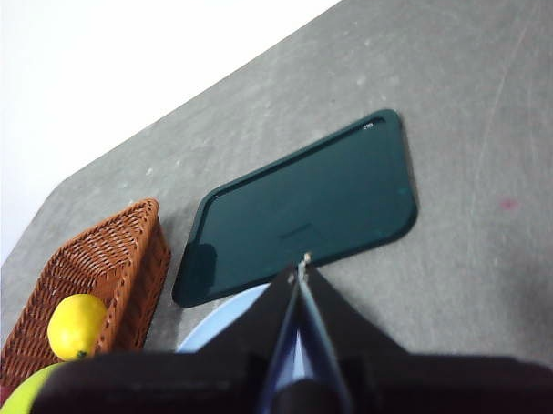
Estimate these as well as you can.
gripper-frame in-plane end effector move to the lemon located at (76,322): 213 mm left; 185 mm down.
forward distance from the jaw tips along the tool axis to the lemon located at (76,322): 220 mm.
